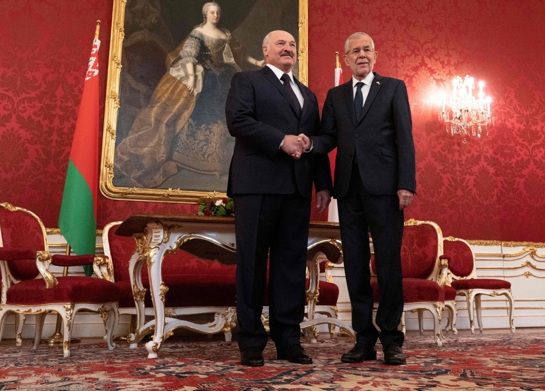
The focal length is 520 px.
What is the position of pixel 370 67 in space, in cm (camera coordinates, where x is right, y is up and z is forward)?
(52, 68, 274)

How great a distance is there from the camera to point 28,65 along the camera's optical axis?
4.50 meters

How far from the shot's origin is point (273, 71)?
107 inches

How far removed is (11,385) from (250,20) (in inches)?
160

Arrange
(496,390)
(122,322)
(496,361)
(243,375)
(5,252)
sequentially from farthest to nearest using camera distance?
(122,322) → (5,252) → (496,361) → (243,375) → (496,390)

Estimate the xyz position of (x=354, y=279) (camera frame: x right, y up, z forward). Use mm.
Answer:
(403, -411, 2535)

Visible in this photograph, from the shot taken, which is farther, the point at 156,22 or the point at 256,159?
the point at 156,22

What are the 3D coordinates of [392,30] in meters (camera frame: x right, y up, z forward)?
(1.29, 1.77, 5.55)

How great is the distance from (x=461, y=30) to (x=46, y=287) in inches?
196

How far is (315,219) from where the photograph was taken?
4.83 meters

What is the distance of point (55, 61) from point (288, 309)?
3342 mm

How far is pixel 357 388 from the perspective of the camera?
5.76 feet

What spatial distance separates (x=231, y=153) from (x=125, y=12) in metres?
1.64

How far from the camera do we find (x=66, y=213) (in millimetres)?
4016

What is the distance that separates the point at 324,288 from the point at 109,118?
2387mm

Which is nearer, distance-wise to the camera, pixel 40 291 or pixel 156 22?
pixel 40 291

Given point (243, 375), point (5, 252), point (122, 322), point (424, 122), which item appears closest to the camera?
point (243, 375)

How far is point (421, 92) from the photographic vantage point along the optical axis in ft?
18.1

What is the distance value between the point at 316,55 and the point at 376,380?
3935mm

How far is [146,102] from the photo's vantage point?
4691 millimetres

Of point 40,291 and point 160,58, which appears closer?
point 40,291

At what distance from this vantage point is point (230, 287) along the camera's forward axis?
3689 millimetres

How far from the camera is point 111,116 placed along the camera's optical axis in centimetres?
458
